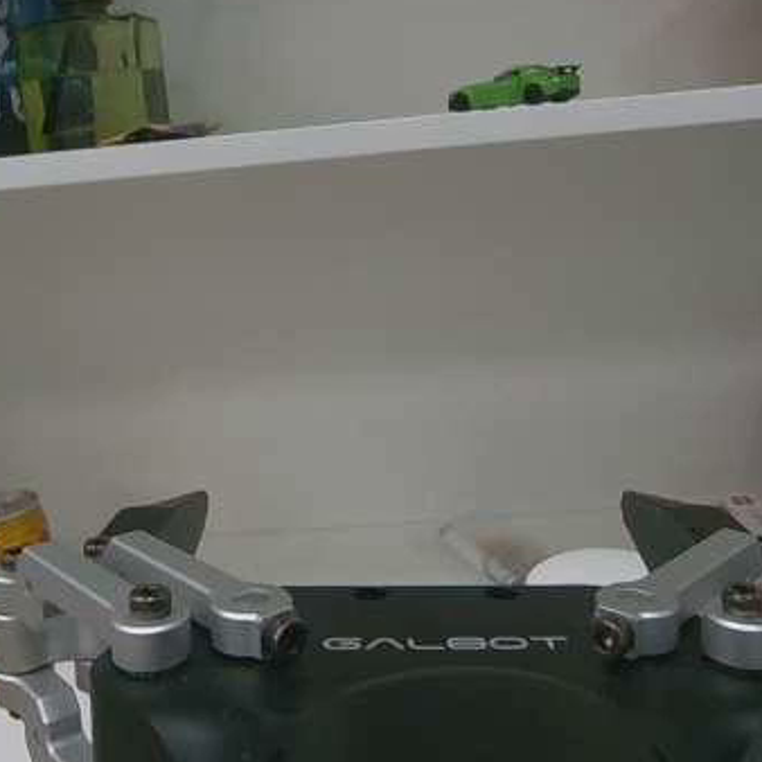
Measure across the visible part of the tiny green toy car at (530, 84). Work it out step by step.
True span: about 7.6 cm
Edge pixels: (455, 93), (580, 79)
Span in the image = sqrt((580 - 455)^2 + (93 - 79)^2) = 126 px
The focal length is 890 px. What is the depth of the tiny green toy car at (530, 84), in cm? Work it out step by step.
Depth = focal length * true span / span in the image = 890 * 7.6 / 126 = 53.7 cm
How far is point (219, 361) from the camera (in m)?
0.768
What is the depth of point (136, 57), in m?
0.598
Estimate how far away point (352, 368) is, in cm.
76.3
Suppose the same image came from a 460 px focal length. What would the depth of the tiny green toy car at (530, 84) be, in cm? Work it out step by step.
Depth = focal length * true span / span in the image = 460 * 7.6 / 126 = 27.7 cm
